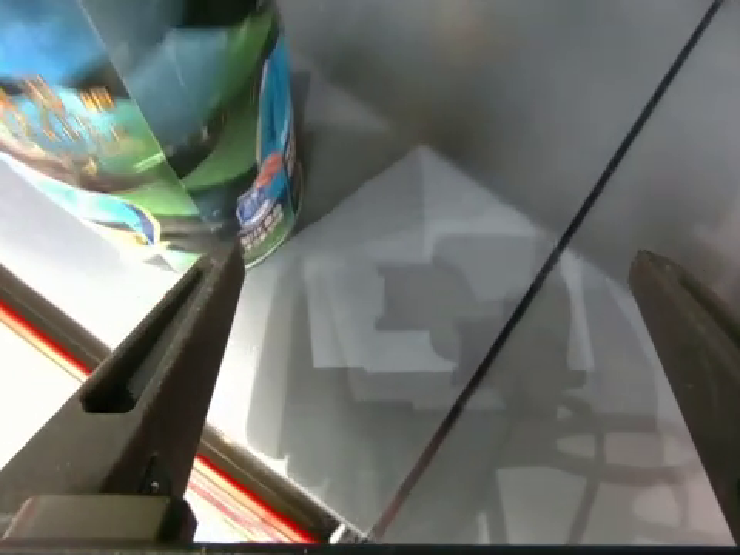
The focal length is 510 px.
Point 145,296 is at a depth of eighteen centimetres.
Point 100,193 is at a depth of ten centimetres.
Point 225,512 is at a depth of sixteen centimetres.
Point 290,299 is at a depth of eighteen centimetres.
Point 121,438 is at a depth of seven centimetres.
